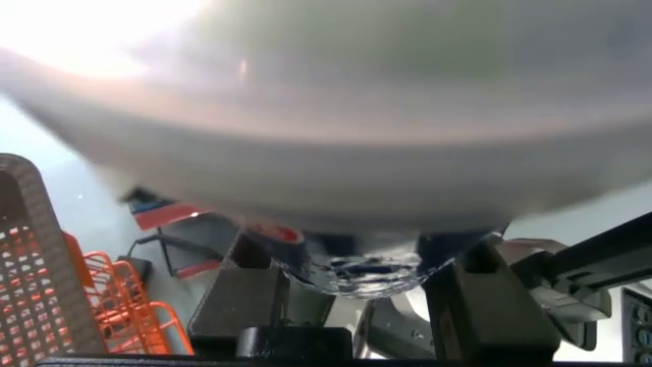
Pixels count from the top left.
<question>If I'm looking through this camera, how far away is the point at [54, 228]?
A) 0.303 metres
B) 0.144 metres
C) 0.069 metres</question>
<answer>A) 0.303 metres</answer>
